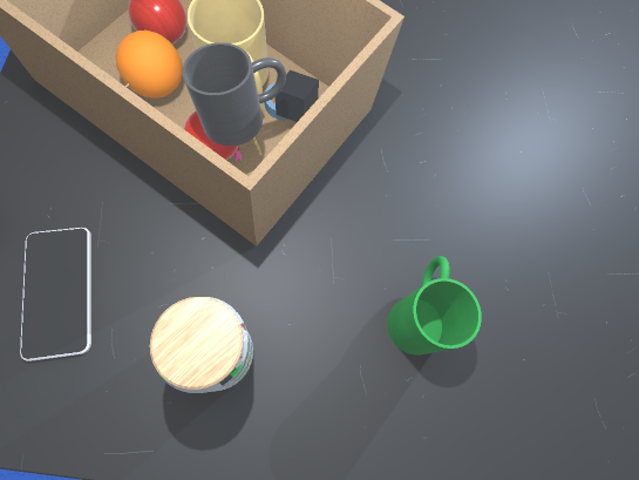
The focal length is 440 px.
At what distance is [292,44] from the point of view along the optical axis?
0.612 meters

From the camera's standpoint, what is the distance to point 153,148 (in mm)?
491

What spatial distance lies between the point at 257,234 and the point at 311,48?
0.879ft

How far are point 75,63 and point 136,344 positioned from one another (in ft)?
0.986

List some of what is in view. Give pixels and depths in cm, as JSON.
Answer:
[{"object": "mug", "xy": [436, 315], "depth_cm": 54.9}, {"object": "block", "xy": [297, 95], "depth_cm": 54.5}, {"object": "phone", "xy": [56, 295], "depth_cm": 50.6}]

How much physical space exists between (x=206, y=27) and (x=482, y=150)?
0.409m

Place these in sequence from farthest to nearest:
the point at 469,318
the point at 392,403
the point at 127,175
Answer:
the point at 127,175, the point at 392,403, the point at 469,318

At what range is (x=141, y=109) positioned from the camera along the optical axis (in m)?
0.409

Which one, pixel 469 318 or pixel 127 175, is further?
pixel 127 175

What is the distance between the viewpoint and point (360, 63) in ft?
1.477

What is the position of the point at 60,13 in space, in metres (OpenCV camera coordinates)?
(-0.326, -0.285, 0.556)

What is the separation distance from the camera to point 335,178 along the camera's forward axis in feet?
1.957

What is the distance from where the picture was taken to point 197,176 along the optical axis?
468 millimetres

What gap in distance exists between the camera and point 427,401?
1.705 feet

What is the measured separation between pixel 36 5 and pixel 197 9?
0.189 m

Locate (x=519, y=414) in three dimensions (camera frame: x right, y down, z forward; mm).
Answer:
(238, 207, 526)

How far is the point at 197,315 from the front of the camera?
14.92 inches
